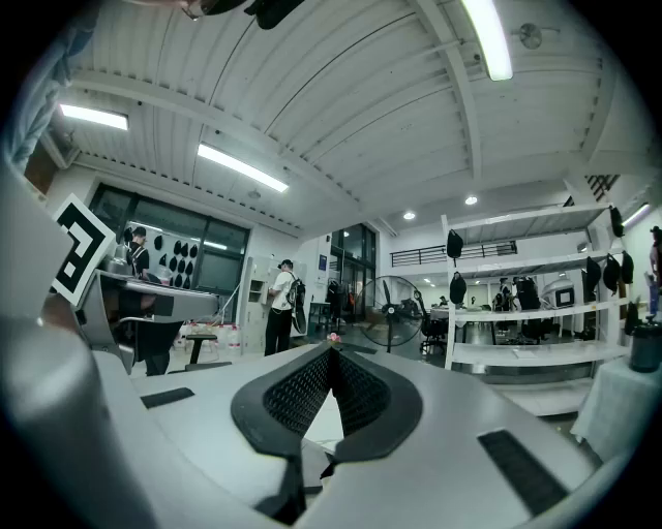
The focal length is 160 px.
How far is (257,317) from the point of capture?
2662mm

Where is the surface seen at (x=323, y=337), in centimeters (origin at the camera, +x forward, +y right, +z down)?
(331.7, -19.5, 157.1)

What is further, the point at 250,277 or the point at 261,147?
the point at 250,277

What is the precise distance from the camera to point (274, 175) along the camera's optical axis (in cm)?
211.1

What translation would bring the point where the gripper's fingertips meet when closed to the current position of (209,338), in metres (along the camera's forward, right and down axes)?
(0.885, -0.967, 0.514)

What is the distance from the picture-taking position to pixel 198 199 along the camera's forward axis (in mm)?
2301

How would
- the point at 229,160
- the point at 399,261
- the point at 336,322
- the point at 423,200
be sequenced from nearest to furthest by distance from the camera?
the point at 229,160
the point at 423,200
the point at 336,322
the point at 399,261

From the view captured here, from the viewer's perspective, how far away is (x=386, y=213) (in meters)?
2.577

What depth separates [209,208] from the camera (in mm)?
2480

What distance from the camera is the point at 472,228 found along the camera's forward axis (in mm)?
1190

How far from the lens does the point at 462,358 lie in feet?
3.344

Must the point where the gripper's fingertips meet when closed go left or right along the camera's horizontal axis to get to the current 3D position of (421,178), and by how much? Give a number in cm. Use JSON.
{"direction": "right", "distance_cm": 132.6}

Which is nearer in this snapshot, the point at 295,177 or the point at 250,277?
the point at 295,177

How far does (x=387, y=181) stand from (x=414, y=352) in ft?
9.190

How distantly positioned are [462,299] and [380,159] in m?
1.862

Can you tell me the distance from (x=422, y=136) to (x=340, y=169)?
1.135 m

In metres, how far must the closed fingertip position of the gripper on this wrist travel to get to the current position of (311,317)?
3.978

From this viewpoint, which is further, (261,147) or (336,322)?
(336,322)

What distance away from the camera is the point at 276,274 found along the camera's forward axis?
10.008 ft

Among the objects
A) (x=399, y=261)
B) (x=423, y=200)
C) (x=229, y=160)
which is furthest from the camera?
(x=399, y=261)

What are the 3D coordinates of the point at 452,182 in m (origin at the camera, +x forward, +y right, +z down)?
(1.740, 1.718, -1.213)

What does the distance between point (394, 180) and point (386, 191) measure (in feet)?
0.935

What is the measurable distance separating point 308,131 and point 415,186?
67.67 inches

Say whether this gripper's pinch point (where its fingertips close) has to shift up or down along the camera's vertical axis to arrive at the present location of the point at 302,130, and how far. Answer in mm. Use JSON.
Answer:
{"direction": "up", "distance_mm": 1583}

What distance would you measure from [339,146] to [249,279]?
255.3cm

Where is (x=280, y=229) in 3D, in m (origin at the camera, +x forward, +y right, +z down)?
(3.583, -1.223, -0.893)

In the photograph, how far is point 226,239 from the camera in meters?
2.994
